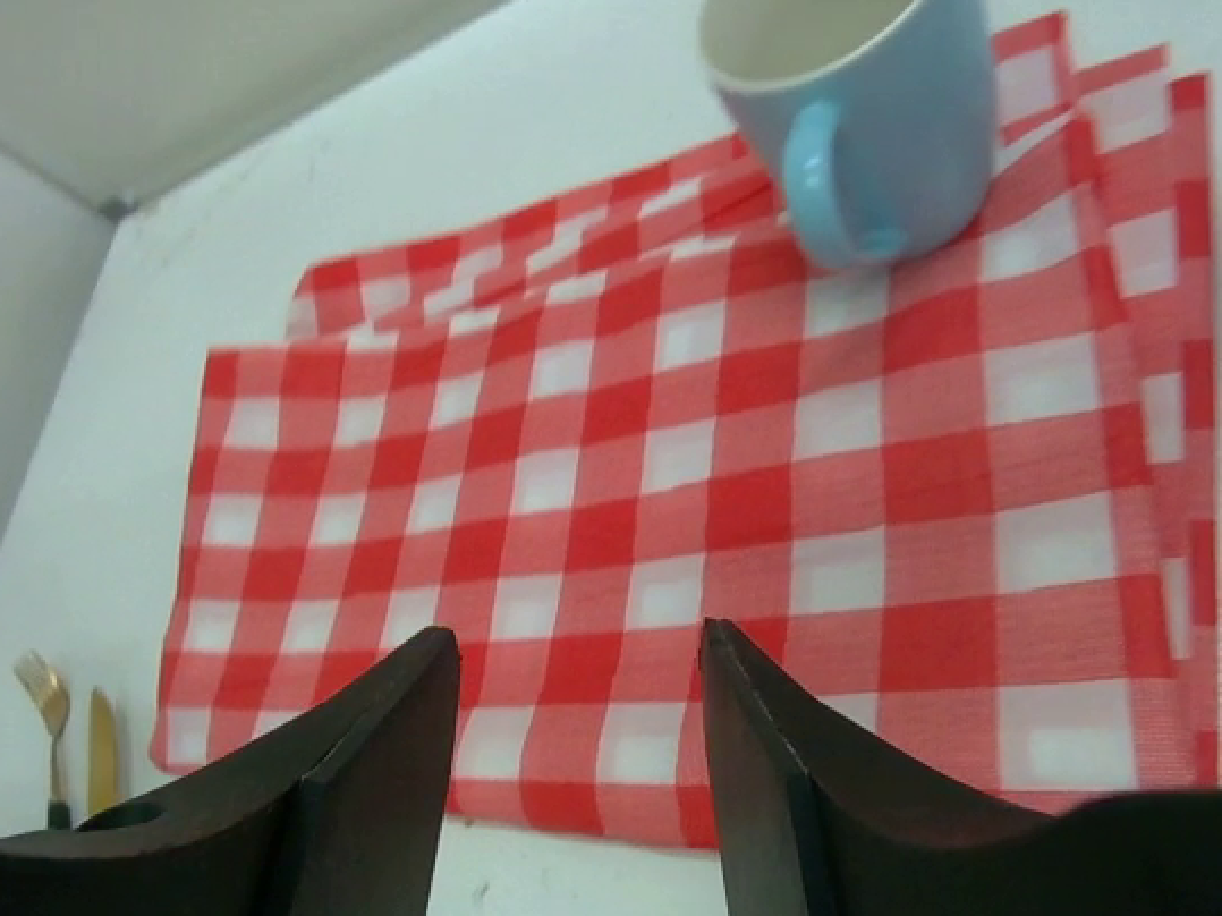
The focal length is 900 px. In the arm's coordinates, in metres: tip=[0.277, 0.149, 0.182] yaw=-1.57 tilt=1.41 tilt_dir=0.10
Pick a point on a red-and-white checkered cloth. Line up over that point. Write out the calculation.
Red-and-white checkered cloth: at (592, 425)
Spot straight below the gripper: (876, 799)
Error right in the picture ~ -0.094 m
Error up in the picture ~ 0.165 m
Picture right, in the arm's axes = (cos(yaw), sin(yaw)) = (cos(-1.57), sin(-1.57)) = (0.001, -1.000)
Picture up, in the arm's axes = (-sin(yaw), cos(yaw)) = (1.000, 0.001)
Move = error right * picture right + error up * picture up = -0.094 * (0.001, -1.000) + 0.165 * (1.000, 0.001) = (0.165, 0.094) m
Target = tip + move = (0.277, 0.149) + (0.165, 0.094) = (0.442, 0.243) m
Length of the move = sqrt(0.165**2 + 0.094**2) = 0.190 m
Already lined up (within 0.02 m)? 0.190 >= 0.02, so no
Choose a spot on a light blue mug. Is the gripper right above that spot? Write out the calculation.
Light blue mug: at (855, 80)
Spot straight below the gripper: (876, 799)
Error right in the picture ~ 0.054 m, after correcting for the viewing angle (in raw pixels, the point is left of the landing spot)
Error up in the picture ~ 0.169 m
Picture right, in the arm's axes = (cos(yaw), sin(yaw)) = (cos(-1.57), sin(-1.57)) = (0.001, -1.000)
Picture up, in the arm's axes = (-sin(yaw), cos(yaw)) = (1.000, 0.001)
Move = error right * picture right + error up * picture up = 0.054 * (0.001, -1.000) + 0.169 * (1.000, 0.001) = (0.169, -0.054) m
Target = tip + move = (0.277, 0.149) + (0.169, -0.054) = (0.446, 0.095) m
Length of the move = sqrt(0.169**2 + (-0.054)**2) = 0.177 m
Lined up (within 0.02 m)? 0.177 >= 0.02, so no
